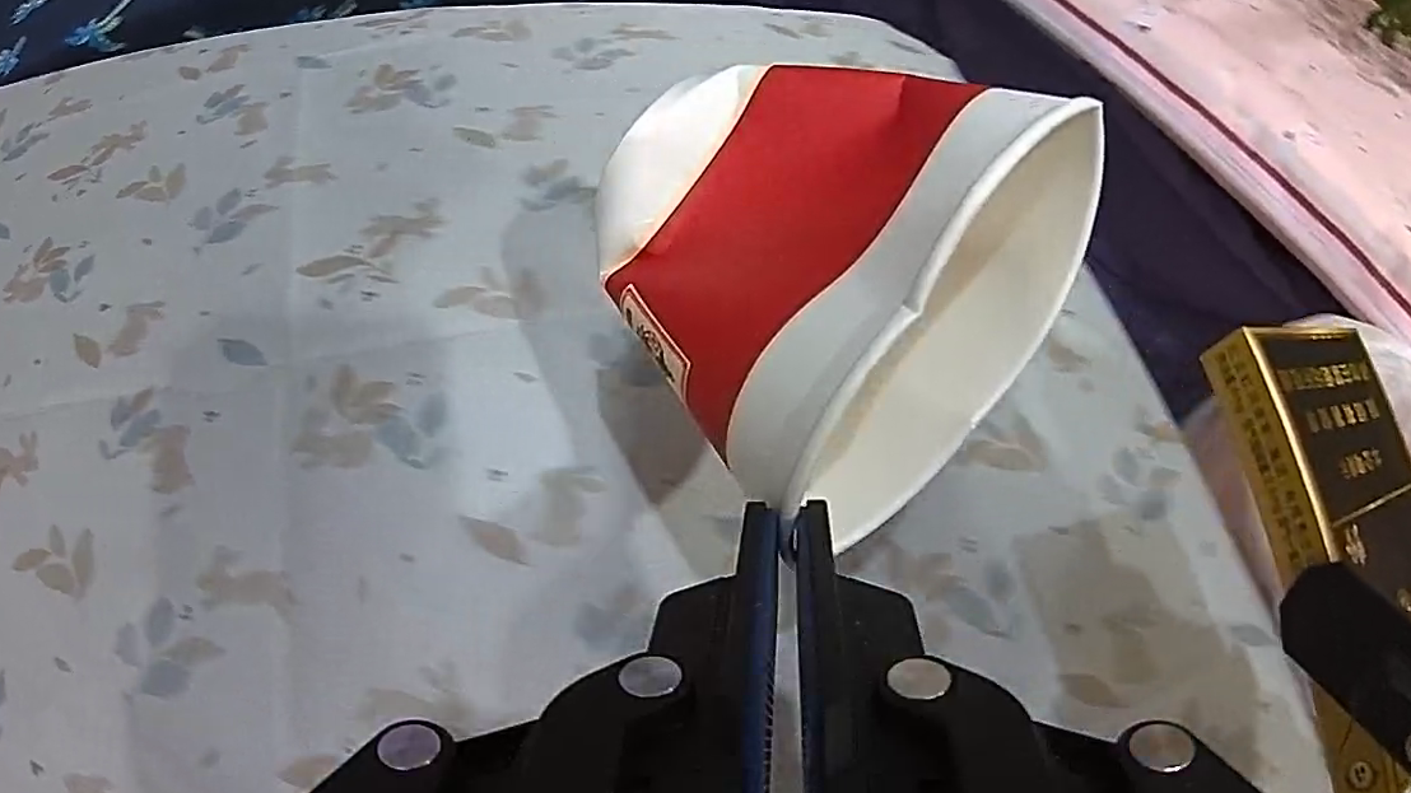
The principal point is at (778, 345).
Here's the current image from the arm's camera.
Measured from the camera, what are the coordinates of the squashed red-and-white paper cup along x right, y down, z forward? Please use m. (0.008, -0.010, 0.120)
